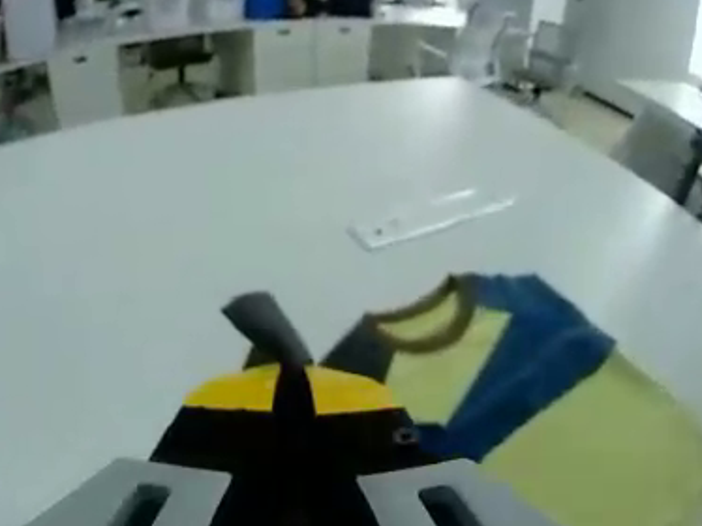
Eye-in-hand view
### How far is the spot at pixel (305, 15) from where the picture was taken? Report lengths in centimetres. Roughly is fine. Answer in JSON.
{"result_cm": 209}

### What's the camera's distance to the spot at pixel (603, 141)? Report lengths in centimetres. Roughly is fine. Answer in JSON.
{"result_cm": 306}

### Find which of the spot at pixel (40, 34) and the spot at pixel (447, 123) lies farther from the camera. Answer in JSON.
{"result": "spot at pixel (40, 34)"}

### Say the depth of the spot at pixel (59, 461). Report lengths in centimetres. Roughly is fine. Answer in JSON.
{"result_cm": 24}

